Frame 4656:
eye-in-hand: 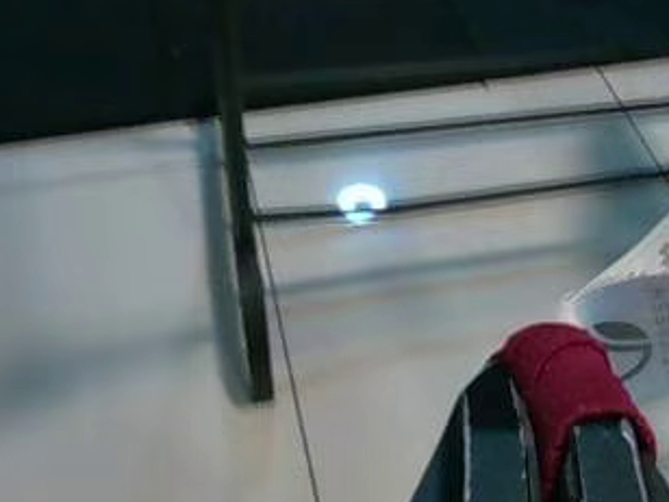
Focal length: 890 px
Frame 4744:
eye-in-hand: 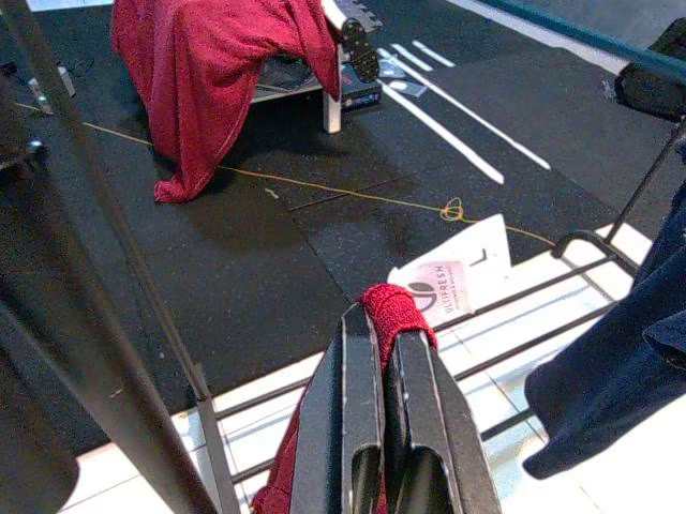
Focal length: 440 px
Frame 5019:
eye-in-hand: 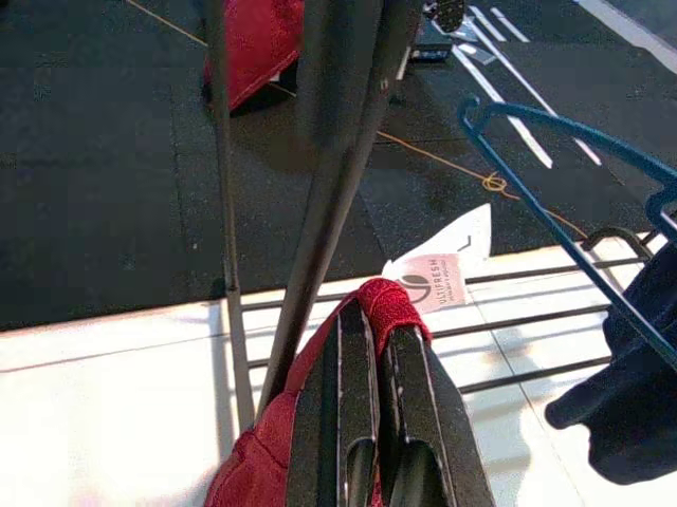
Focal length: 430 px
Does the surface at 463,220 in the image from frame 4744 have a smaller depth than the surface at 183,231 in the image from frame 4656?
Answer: no
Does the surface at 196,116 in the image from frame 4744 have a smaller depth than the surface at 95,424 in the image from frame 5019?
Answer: no
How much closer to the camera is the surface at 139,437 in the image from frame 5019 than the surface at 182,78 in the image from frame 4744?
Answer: 384 mm
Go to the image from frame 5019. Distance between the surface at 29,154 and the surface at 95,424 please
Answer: 703 mm
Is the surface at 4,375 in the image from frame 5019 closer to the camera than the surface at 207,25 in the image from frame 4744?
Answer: yes
